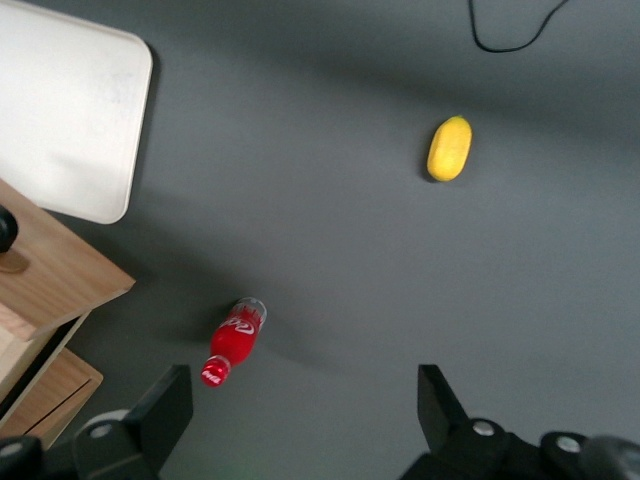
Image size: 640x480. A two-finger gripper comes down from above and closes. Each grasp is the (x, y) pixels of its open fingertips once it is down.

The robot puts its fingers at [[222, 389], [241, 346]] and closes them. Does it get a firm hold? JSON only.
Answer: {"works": true}

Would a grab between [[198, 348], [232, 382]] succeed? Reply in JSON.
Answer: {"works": true}

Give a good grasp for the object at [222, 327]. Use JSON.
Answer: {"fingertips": [[204, 347], [242, 365]]}

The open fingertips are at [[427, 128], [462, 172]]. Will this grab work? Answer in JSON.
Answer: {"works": true}

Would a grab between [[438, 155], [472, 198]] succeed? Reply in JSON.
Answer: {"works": false, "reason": "finger_hits_object"}

